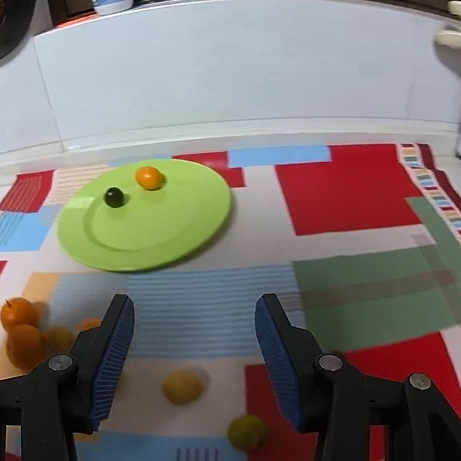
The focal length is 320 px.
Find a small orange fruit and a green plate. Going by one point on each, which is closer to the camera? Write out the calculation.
Small orange fruit: pixel (15, 311), depth ≈ 25.7 cm
Green plate: pixel (156, 227), depth ≈ 37.6 cm
Compare the depths: 25.7 < 37.6
Answer: small orange fruit
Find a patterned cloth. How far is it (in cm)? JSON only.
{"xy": [366, 244], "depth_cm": 31.7}
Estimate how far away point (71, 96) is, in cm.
44.7
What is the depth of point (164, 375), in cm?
23.3
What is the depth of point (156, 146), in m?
0.481
